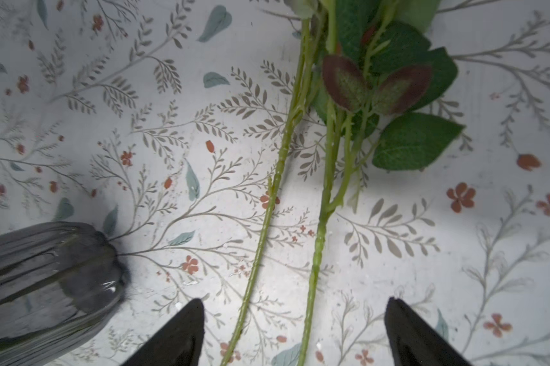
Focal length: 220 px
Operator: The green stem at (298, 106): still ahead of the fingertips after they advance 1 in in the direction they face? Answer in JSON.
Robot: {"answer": true}
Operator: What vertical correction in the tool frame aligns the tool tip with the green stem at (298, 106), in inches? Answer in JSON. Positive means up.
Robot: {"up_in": 2.8}
